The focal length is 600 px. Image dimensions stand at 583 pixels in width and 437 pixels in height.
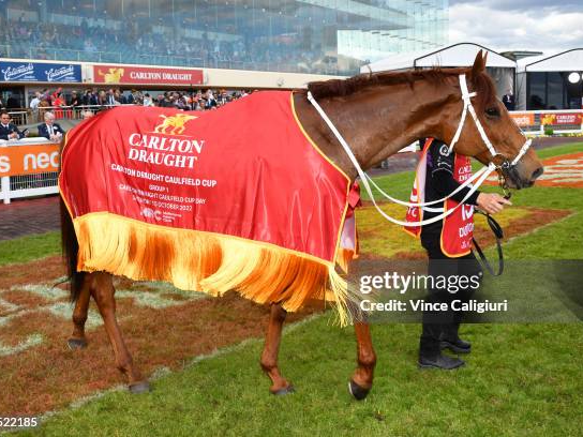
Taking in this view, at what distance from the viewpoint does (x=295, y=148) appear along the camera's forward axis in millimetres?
3660

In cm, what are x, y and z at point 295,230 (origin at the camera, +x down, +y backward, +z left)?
(7, -362, -2)

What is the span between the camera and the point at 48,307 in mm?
5987

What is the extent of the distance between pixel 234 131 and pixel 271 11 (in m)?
39.8

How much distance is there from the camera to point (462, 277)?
4.46 m

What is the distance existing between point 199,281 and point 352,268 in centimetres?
106

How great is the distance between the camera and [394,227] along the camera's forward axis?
9.71 m

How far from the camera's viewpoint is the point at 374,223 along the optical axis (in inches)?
399

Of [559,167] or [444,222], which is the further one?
[559,167]

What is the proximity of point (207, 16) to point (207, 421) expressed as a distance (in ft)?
119

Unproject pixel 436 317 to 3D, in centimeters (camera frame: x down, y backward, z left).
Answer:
(74, -452, -109)

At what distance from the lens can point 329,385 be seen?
13.8 ft

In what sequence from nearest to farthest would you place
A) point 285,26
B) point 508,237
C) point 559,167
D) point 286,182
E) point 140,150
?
point 286,182
point 140,150
point 508,237
point 559,167
point 285,26

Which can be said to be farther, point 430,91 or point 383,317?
point 383,317

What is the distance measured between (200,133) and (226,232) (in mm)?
720

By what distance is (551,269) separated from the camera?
682 cm

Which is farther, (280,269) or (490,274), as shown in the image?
(490,274)

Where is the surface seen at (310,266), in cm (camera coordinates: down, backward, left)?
(29, -366, -11)

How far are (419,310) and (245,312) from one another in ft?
5.41

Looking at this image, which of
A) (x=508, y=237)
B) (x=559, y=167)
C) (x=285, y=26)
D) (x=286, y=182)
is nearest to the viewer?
(x=286, y=182)

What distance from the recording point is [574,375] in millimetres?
4237

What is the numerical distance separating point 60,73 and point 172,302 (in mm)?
24714

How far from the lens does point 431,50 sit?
27.6 m
